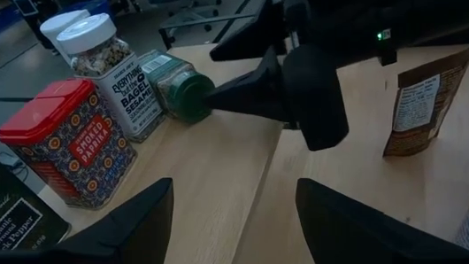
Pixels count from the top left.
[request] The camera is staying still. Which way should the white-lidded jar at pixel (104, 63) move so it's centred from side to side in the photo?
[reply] right
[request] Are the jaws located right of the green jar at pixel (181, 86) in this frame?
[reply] yes
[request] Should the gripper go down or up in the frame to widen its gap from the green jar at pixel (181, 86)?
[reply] down
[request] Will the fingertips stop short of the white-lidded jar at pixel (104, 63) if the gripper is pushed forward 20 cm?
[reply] no
